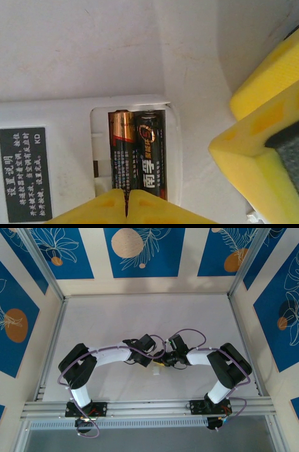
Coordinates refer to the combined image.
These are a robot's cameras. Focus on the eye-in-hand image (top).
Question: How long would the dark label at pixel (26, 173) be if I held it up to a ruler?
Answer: It's 3.7 centimeters long.

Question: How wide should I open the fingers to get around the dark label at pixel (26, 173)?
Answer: Approximately 1.7 centimeters.

